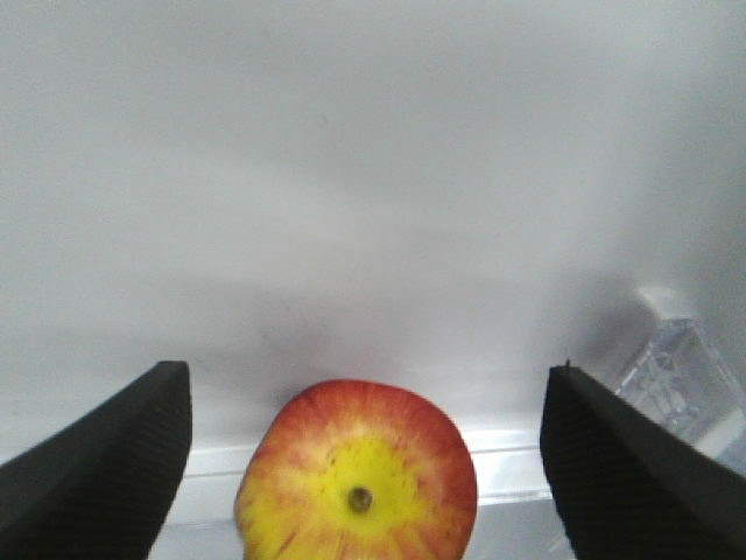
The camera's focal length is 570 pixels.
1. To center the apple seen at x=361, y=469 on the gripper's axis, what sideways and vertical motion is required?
left 3 millimetres and down 47 millimetres
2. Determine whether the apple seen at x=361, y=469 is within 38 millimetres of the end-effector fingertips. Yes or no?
no
